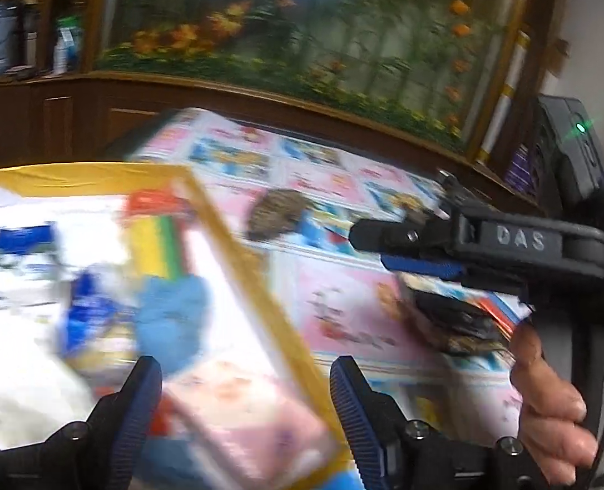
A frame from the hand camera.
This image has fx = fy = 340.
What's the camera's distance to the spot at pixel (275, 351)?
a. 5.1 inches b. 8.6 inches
b.
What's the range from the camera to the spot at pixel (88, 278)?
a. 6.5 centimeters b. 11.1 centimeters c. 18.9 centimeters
c.
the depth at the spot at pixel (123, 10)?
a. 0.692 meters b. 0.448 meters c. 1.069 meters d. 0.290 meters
c.
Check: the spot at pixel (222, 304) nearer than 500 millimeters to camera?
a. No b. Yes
b.
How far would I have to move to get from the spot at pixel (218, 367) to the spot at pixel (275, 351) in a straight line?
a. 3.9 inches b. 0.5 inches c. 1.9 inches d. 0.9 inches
c.
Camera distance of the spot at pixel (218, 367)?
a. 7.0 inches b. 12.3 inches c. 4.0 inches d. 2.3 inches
a.
